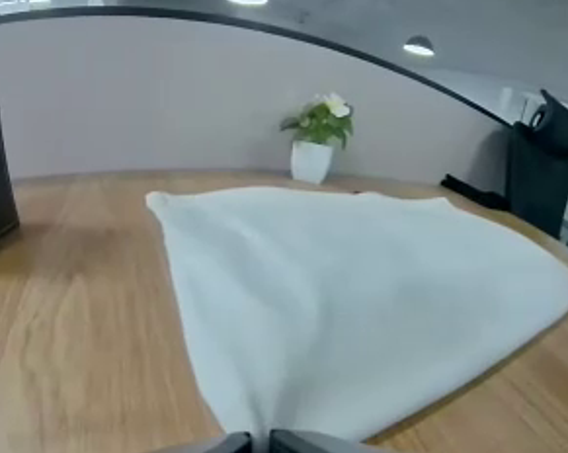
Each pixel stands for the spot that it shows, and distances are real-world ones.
Going straight from pixel (x=155, y=155) to pixel (x=405, y=248) covers 16 in.
Pixel (x=118, y=57) is at a depth of 15 in.
The distance from the camera to pixel (x=155, y=155) exceeds that to pixel (x=389, y=401) by 13 in.
The vector from pixel (x=118, y=57) to pixel (x=406, y=131) has a length of 24 in.
Measured point to point, pixel (x=471, y=88) and pixel (x=360, y=428) are 265 in apart.
Looking at pixel (x=360, y=428) and pixel (x=406, y=131), the one further back is pixel (x=406, y=131).
Looking through the camera, pixel (x=405, y=248) is about 11 in away.
